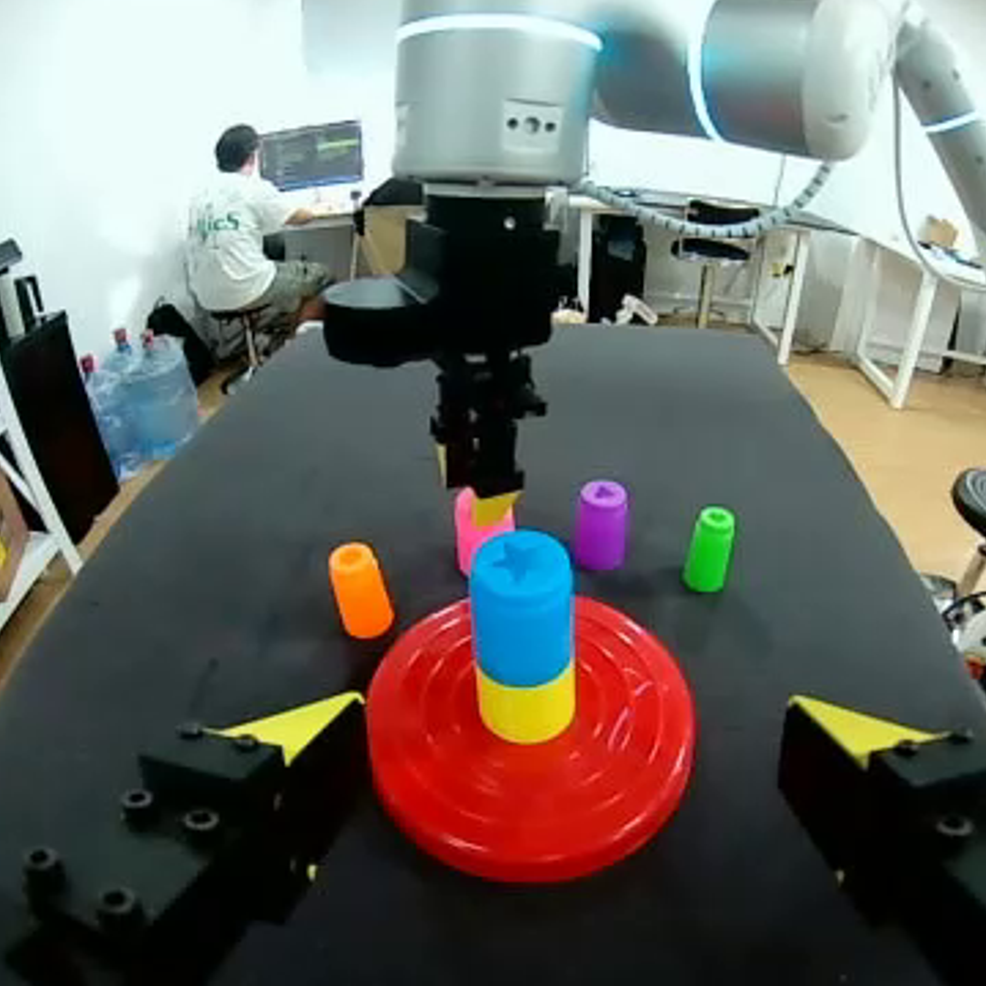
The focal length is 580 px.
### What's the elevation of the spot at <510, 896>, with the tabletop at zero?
Measured up from the tabletop, the spot at <510, 896> is at 0.0 in.

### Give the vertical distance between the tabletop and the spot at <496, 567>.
The spot at <496, 567> is 4.7 in above the tabletop.

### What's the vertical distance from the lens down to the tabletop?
The camera is 10.6 in above the tabletop.

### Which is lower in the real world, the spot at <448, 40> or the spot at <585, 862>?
The one that's lower is the spot at <585, 862>.

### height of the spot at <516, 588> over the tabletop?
Relative to the tabletop, the height of the spot at <516, 588> is 4.7 in.

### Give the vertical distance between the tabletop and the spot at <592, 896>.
Relative to the tabletop, the height of the spot at <592, 896> is 0.0 in.

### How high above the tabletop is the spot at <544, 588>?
Measured up from the tabletop, the spot at <544, 588> is at 4.7 in.

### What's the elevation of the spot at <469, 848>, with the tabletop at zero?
Measured up from the tabletop, the spot at <469, 848> is at 0.8 in.

